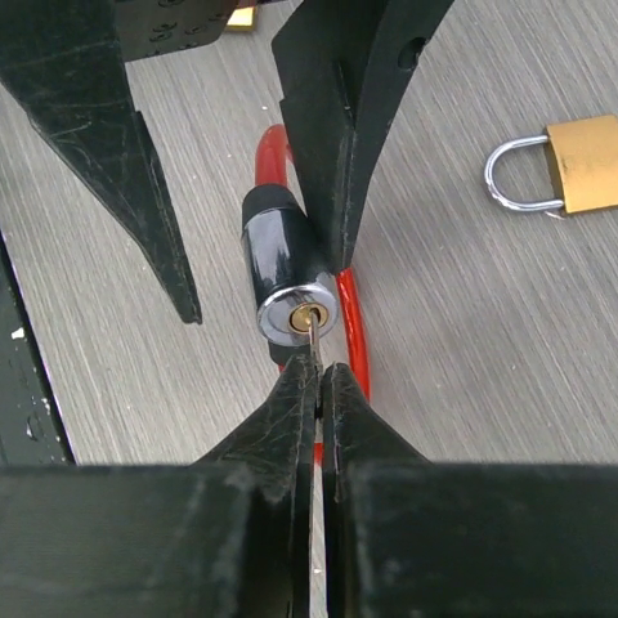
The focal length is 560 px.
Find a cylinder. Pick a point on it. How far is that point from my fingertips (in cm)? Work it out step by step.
Where the fingertips would meet: pixel (321, 374), depth ≈ 14.9 cm
Cylinder: pixel (286, 263), depth ≈ 15.9 cm
Ahead = object depth - fingertip depth = 15.9 - 14.9 = 1.0 cm
Right of the fingertips ≈ -1.0 cm
Down from the fingertips ≈ -3.0 cm
Straight-line distance = sqrt(ahead^2 + right^2 + down^2) = sqrt(1.0^2 + (-1.0)^2 + (-3.0)^2) = 3.3 cm
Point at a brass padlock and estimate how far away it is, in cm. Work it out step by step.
Position in the image: (592, 177)
Edge pixels: (550, 125), (565, 211)
Size in pixels = sqrt((565 - 550)^2 + (211 - 125)^2) = 87 px
Real size ≈ 6.3 cm
Depth = focal length * real size / size in pixels = 560 * 6.3 / 87 = 40.6 cm
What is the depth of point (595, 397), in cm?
37.7
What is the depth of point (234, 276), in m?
0.399
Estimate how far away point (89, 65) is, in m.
0.094
